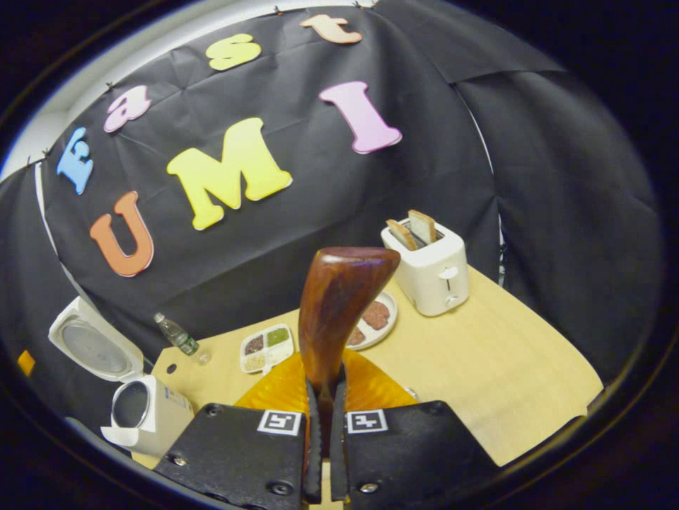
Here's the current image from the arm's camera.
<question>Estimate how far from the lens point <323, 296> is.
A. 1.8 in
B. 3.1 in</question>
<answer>B.</answer>
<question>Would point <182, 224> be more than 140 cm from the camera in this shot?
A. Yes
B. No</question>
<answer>B.</answer>
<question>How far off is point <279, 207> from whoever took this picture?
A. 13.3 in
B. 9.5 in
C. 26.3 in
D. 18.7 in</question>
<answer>C.</answer>
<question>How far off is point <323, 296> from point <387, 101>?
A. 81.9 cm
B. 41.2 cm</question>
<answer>A.</answer>
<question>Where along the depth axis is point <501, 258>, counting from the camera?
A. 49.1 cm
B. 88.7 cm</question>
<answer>B.</answer>
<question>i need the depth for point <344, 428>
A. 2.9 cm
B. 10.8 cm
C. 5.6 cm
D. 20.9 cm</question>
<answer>C.</answer>
